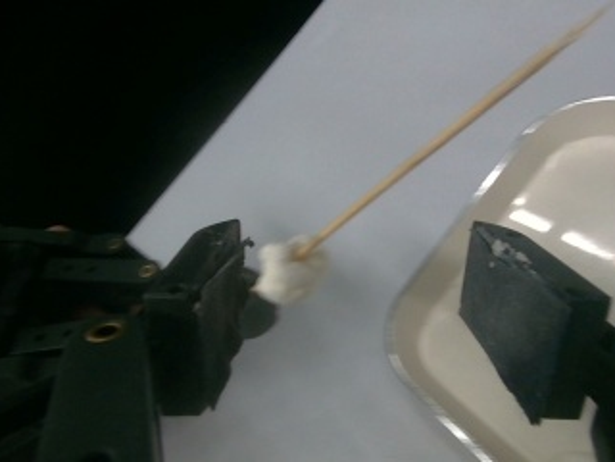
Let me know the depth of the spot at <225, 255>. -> About 9cm.
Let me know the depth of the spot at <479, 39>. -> About 27cm.
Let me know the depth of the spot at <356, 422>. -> About 19cm.
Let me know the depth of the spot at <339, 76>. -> About 35cm.
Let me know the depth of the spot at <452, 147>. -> About 24cm.
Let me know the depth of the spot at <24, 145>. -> About 72cm.
